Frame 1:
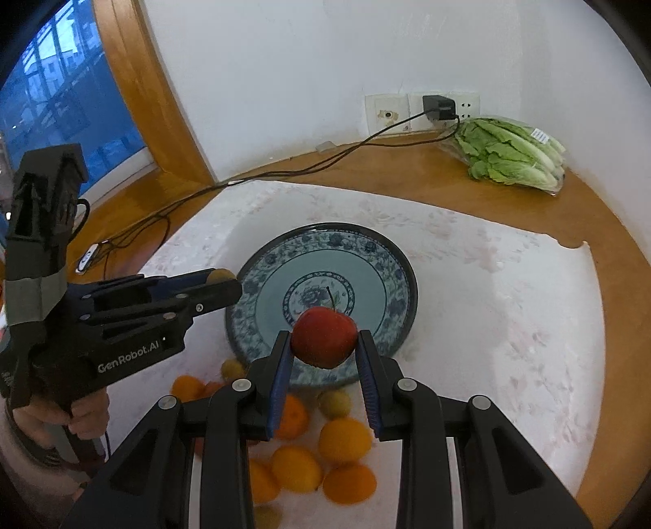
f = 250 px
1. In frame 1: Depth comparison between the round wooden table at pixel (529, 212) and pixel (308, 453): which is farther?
round wooden table at pixel (529, 212)
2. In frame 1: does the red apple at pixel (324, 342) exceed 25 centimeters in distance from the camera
no
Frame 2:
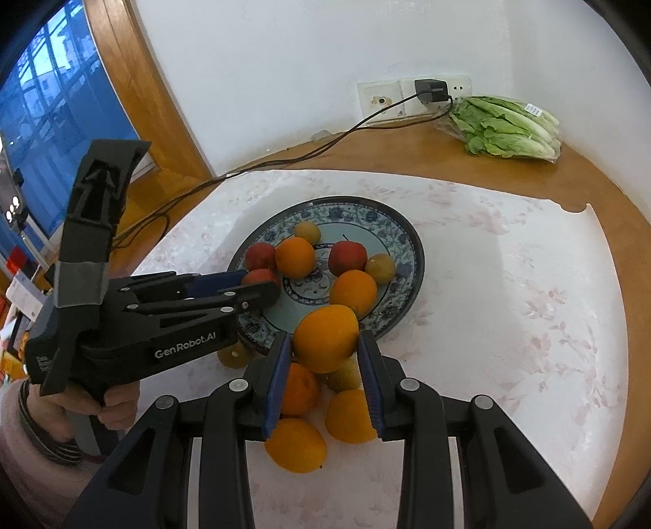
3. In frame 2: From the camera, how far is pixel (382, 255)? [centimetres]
18.5
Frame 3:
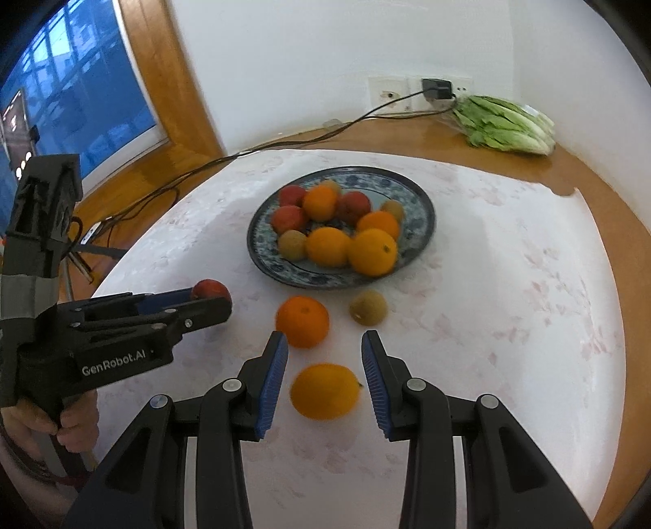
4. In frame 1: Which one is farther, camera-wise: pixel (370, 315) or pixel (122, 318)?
pixel (370, 315)
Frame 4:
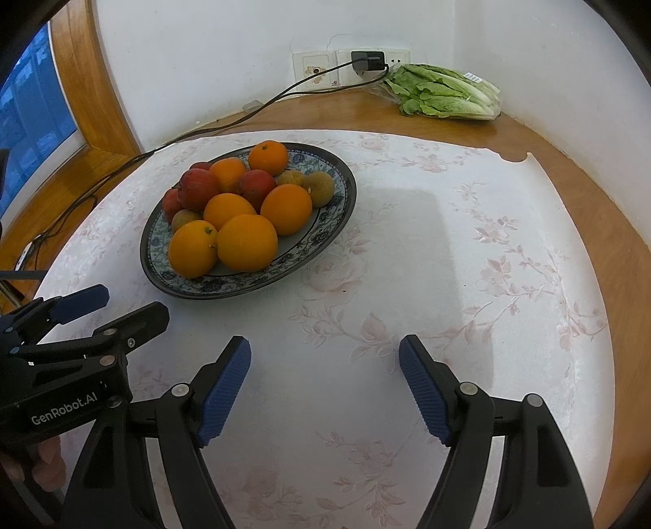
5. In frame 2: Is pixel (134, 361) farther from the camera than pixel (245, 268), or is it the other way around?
pixel (245, 268)
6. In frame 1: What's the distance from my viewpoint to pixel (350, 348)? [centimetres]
10.7
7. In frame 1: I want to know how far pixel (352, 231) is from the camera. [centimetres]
26.1
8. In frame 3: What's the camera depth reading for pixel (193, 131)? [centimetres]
40.4
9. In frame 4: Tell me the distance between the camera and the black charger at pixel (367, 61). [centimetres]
33.1
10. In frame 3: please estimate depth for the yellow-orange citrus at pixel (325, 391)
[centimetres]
12.5
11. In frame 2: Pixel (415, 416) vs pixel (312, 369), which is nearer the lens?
pixel (415, 416)
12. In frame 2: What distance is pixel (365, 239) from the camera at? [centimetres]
22.9
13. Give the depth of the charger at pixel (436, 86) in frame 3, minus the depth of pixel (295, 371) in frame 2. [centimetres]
20.5
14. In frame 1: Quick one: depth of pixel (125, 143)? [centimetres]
49.6
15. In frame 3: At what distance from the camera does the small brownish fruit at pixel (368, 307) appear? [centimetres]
15.9
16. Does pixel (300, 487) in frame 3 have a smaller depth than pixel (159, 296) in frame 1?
yes
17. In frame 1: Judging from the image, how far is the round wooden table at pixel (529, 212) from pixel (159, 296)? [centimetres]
42.9
